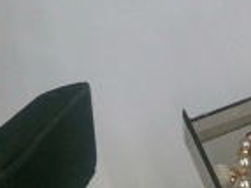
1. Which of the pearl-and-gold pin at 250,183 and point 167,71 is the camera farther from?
point 167,71
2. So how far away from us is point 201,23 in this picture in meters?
0.349
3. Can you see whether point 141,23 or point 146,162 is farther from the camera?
point 141,23
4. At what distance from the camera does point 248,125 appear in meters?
0.203
